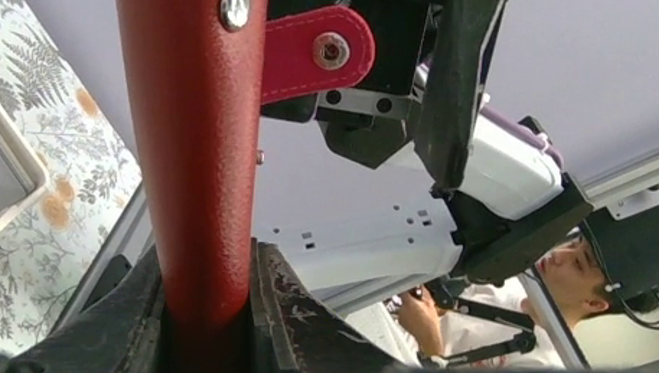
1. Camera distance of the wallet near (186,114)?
It's roughly 0.085 m from the lens.
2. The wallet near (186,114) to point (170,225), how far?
Close to 0.019 m.
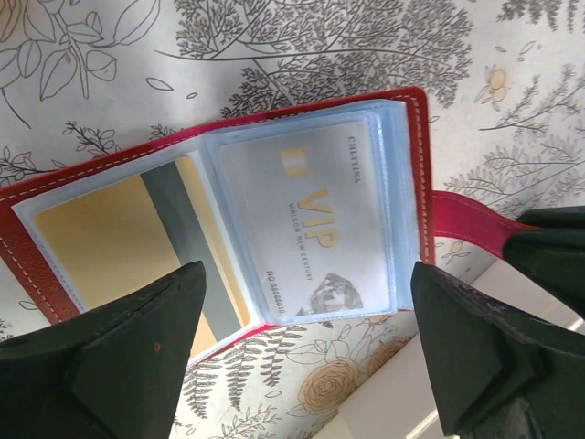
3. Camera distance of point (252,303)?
It's roughly 0.178 m from the lens.
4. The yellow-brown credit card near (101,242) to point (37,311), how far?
Close to 0.042 m.
